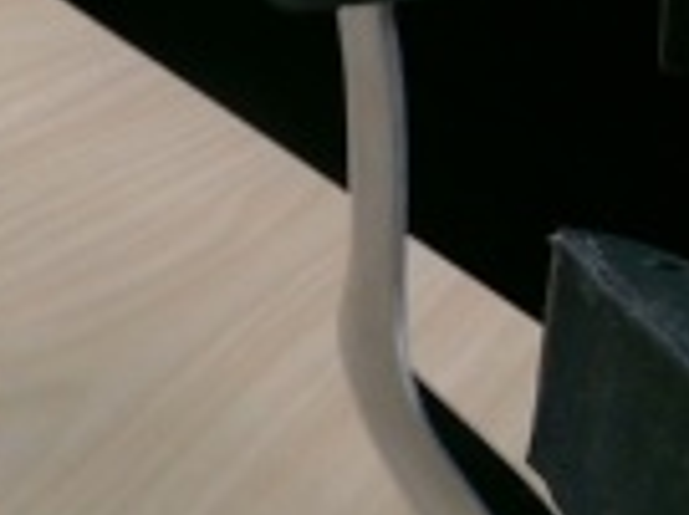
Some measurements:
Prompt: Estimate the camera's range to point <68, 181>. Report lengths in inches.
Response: 15.1 in, roughly.

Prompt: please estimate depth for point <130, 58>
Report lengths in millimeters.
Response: I'd estimate 488 mm.

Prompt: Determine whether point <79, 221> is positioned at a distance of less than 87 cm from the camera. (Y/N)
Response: Y

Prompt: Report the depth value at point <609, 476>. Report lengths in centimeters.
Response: About 9.5 cm from the camera.

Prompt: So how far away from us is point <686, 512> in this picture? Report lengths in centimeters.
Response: 8.4 cm from the camera.

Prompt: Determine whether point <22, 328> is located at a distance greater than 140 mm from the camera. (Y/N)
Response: Y

